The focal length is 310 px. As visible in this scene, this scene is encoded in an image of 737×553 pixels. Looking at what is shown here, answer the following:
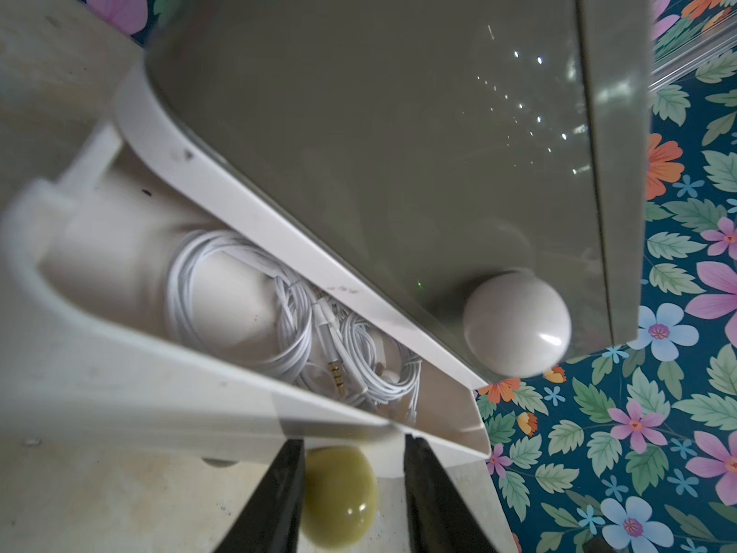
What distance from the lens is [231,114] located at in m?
0.05

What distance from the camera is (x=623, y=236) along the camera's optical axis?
86mm

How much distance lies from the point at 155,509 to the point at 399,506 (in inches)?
9.28

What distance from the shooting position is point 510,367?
0.293ft

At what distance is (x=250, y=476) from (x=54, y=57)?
0.28m

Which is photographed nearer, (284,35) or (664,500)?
(284,35)

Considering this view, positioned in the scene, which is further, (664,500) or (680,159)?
(680,159)

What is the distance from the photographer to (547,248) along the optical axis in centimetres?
8.5

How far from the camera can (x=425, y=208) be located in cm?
7.1

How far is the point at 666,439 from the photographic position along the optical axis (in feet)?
1.71

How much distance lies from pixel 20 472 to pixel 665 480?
0.78 m

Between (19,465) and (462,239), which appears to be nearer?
(462,239)

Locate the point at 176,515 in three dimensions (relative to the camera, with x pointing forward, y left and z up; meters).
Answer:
(0.151, 0.096, -0.112)

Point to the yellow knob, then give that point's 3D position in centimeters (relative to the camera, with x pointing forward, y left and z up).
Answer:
[339,498], at (7.9, 0.8, -5.4)

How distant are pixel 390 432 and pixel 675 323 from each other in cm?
66.8

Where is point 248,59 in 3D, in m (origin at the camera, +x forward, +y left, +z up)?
(0.047, 0.019, 0.031)

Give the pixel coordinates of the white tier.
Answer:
(123,373)

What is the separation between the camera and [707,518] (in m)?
0.49

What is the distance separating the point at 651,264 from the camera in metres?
0.56
